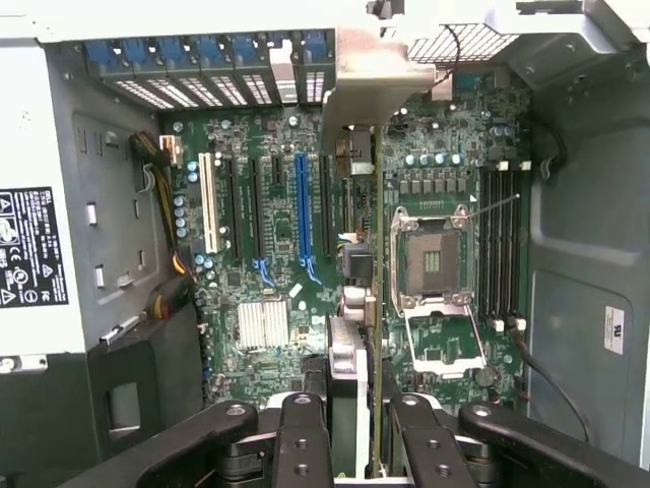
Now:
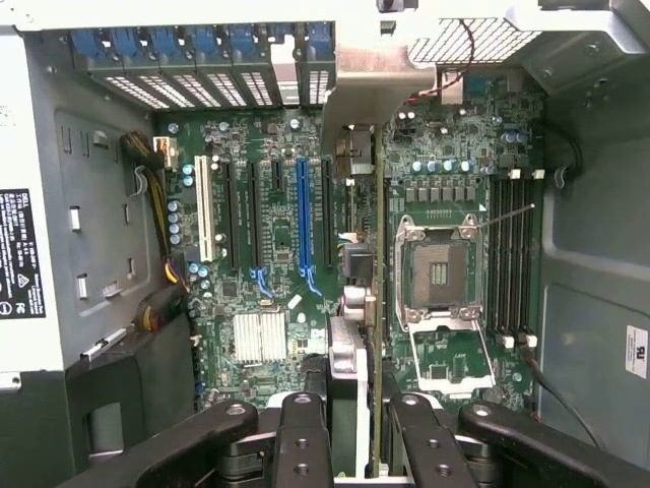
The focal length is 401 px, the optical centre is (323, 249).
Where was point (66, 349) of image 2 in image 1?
[87, 333]
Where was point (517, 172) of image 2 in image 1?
[505, 164]
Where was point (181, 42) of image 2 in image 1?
[186, 48]
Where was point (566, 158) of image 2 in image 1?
[550, 150]
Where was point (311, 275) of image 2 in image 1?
[311, 264]
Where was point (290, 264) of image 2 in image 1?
[291, 255]
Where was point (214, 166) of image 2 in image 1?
[217, 162]
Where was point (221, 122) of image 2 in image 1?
[223, 120]
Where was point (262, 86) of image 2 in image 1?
[262, 87]
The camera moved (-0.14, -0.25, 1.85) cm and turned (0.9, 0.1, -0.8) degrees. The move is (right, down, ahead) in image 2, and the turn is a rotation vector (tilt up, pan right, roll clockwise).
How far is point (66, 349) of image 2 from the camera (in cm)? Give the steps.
Same point in image 1: (87, 333)
Lens distortion: small
Without the rotation = (87, 333) rotated by (-0.9, -0.1, 0.8) degrees = (84, 336)
Disparity in x = 84 - 66 = 18 px
Pixels from centre = 84 - 323 = -239 px
Depth = (focal length · move right - pixels from centre · move ahead) / disparity = (401 · (-0.14) - (-239) · 1.85) / 18 = (-56.14 - (-442.15)) / 18 = 386.01 / 18 = 21.4 cm
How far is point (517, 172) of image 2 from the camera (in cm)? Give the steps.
Same point in image 1: (505, 164)
Lens distortion: small
Without the rotation = (505, 164) rotated by (-0.9, -0.1, 0.8) degrees = (505, 173)
Disparity in x = 505 - 517 = -12 px
Pixels from centre = 505 - 323 = 182 px
Depth = (focal length · move right - pixels from centre · move ahead) / disparity = (401 · (-0.14) - 182 · 1.85) / (-12) = (-56.14 - 336.7) / (-12) = -392.84 / (-12) = 32.7 cm
